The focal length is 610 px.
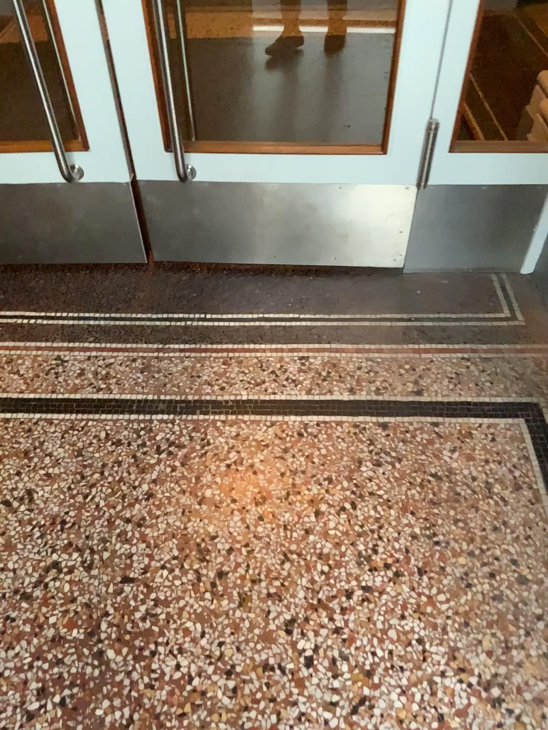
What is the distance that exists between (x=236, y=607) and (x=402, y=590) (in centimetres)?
35

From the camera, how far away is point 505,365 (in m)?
1.73

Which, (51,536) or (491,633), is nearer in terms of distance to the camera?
(491,633)

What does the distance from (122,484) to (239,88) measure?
223 centimetres

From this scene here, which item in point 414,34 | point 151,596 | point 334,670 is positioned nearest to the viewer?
point 334,670

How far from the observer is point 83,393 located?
1.68 meters

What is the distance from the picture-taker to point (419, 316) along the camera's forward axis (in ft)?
6.14

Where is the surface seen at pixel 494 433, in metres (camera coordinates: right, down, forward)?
(0.57, 0.20, 1.57)

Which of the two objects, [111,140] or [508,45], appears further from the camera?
[508,45]

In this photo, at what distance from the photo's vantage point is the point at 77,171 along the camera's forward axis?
5.84ft

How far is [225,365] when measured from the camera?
175 centimetres

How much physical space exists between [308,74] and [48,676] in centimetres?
291

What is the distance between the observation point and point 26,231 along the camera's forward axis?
195 cm

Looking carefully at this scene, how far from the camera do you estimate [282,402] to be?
1.65 metres

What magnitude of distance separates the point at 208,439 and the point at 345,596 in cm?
52

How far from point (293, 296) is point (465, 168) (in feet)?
2.07

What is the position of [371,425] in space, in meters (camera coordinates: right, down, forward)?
(0.26, 0.18, 1.59)

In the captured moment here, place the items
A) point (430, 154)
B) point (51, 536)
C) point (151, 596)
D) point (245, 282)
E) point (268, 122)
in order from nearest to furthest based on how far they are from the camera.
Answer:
point (151, 596)
point (51, 536)
point (430, 154)
point (245, 282)
point (268, 122)

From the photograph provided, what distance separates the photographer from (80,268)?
6.68ft

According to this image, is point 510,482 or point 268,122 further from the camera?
point 268,122

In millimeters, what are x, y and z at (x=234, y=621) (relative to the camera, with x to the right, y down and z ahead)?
(-80, 549, 1256)

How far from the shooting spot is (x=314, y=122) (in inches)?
109

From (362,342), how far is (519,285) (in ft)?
1.94
